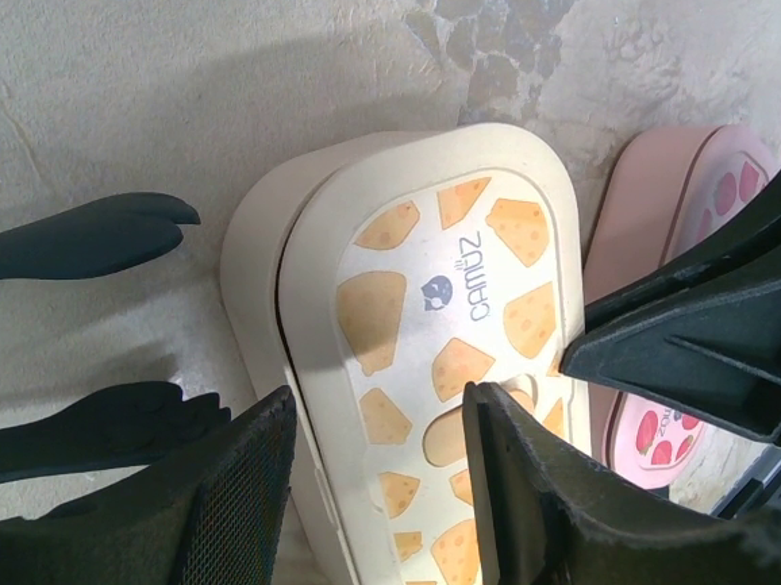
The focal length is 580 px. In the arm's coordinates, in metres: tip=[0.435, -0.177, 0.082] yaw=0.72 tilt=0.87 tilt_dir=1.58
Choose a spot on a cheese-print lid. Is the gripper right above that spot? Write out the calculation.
Cheese-print lid: pixel (453, 310)
Where the gripper would land: (356, 373)
Gap right in the picture ≈ 0.032 m
Gap up in the picture ≈ 0.014 m
Picture right, in the arm's axes = (cos(yaw), sin(yaw)) = (cos(0.72), sin(0.72)) = (0.752, 0.659)
Picture up, in the arm's axes = (-sin(yaw), cos(yaw)) = (-0.659, 0.752)
Move = gap right · picture right + gap up · picture up = 0.032 · (0.752, 0.659) + 0.014 · (-0.659, 0.752) = (0.015, 0.032) m
Goal = tip + move = (0.435, -0.177) + (0.015, 0.032) = (0.450, -0.145) m
Length of the move = √(0.015² + 0.032²) = 0.035 m
Lined up (within 0.02 m)? 0.035 ≥ 0.02, so no
